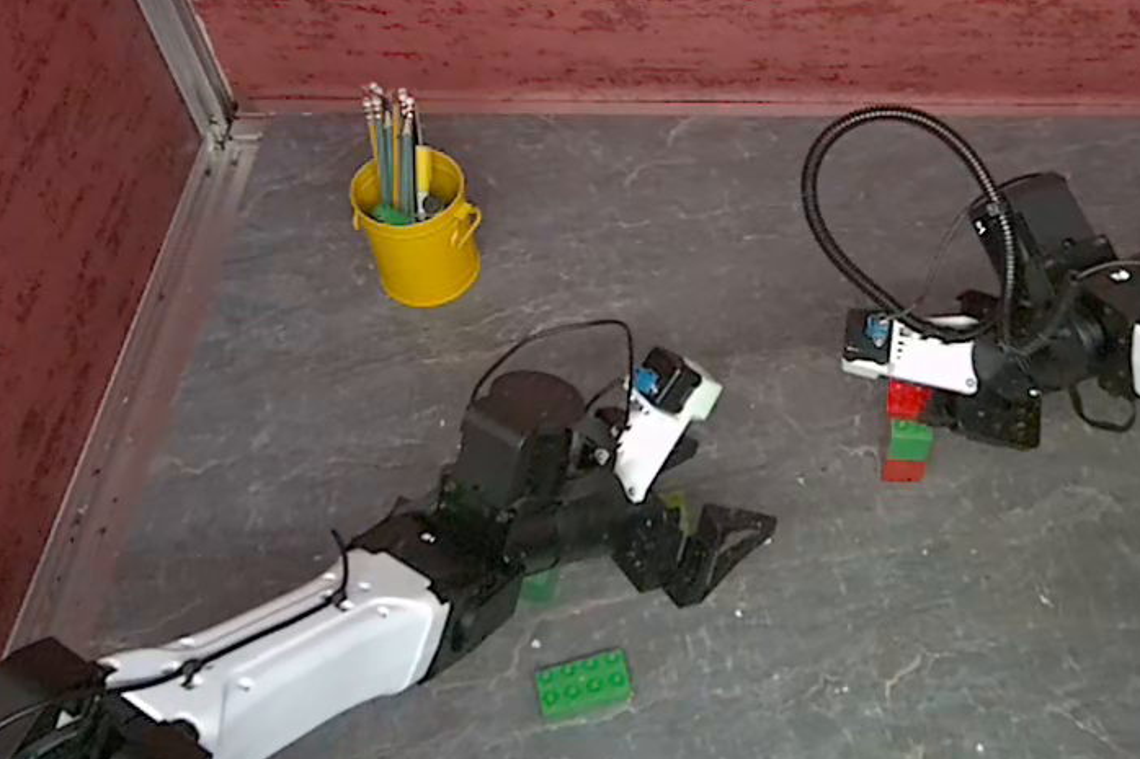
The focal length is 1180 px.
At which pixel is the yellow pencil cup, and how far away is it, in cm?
(428, 240), 100.9 cm
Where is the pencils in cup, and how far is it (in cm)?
(396, 150), 100.7 cm
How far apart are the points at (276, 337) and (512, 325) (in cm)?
20.9
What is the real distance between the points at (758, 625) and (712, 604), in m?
0.038
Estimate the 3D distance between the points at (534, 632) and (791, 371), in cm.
30.7
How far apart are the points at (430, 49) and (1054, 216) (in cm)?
72.1
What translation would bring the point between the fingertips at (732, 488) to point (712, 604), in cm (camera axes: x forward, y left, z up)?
6.3, 1.5, -10.3
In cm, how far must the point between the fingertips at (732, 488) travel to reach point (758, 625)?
12.9
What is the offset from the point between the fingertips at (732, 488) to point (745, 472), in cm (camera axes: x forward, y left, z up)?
13.4, -1.1, -1.7
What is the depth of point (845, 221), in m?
1.149
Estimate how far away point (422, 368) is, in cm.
104.2
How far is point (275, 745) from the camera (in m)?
0.527
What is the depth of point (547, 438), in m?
0.681
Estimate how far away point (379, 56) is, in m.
1.214
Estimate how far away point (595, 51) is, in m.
1.205
